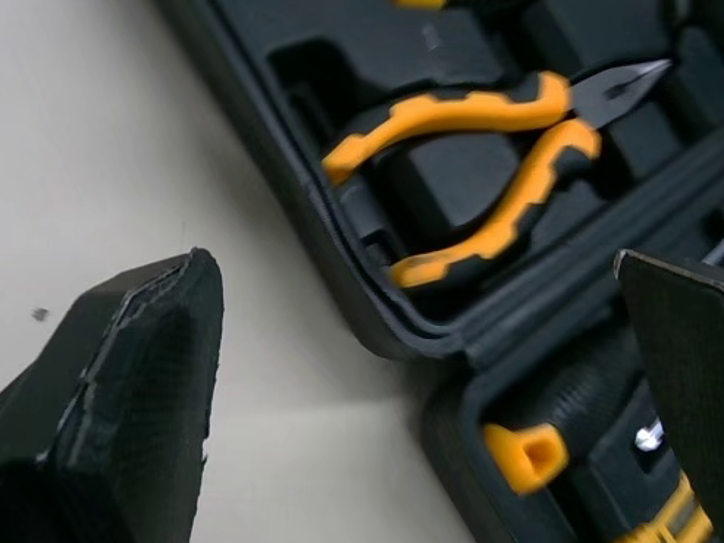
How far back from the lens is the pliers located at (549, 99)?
Roughly 0.187 meters
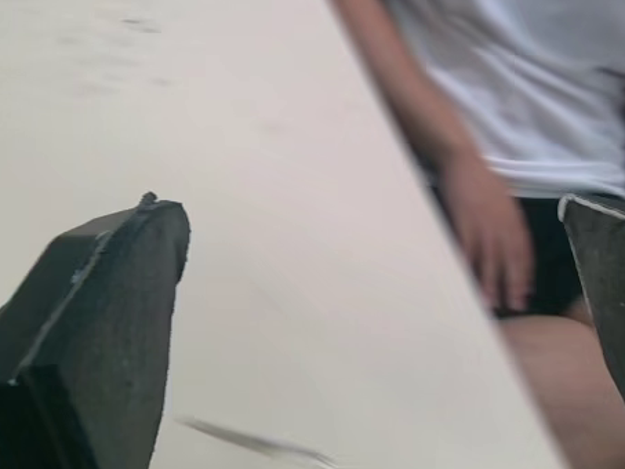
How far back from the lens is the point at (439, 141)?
Roughly 0.589 meters
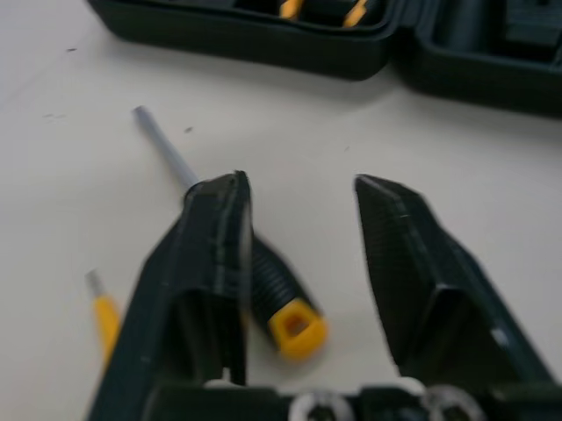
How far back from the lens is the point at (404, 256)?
Roughly 0.065 meters
